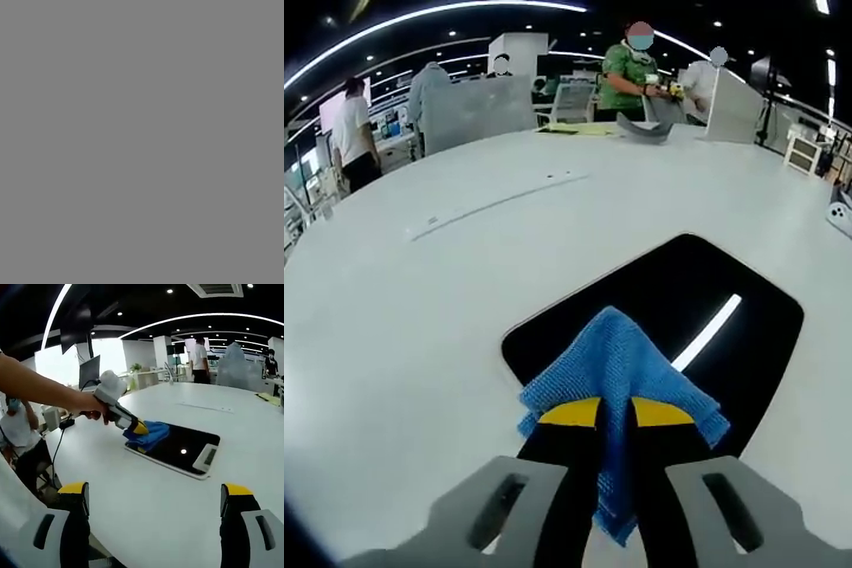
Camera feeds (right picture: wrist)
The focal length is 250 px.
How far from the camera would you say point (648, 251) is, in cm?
22.3 cm.
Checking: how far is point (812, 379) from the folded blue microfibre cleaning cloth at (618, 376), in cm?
16.4 cm.
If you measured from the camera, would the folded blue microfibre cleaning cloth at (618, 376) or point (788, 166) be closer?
The folded blue microfibre cleaning cloth at (618, 376).
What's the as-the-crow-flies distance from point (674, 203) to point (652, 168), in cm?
16.3 cm.
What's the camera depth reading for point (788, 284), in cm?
18.9 cm.
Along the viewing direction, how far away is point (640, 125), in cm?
94.0 cm.
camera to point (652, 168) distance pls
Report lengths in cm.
42.8 cm.
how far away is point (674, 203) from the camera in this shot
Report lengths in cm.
31.1 cm.
